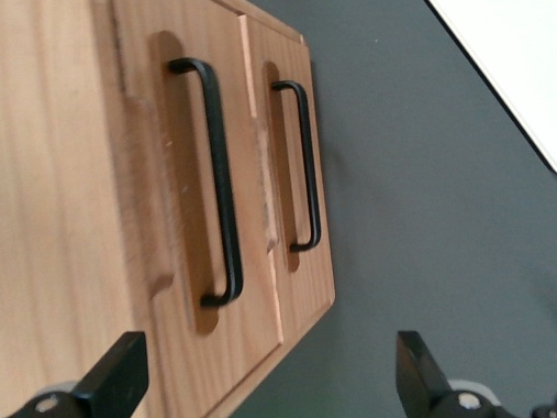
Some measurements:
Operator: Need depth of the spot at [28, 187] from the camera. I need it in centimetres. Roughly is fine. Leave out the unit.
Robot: 27
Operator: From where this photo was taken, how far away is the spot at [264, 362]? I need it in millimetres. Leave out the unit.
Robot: 377
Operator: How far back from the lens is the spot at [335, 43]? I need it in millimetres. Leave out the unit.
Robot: 504
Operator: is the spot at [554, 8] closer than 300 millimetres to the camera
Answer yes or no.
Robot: no
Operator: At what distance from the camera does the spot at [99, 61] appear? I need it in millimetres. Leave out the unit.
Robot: 236
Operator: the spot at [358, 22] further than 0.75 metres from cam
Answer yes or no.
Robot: no
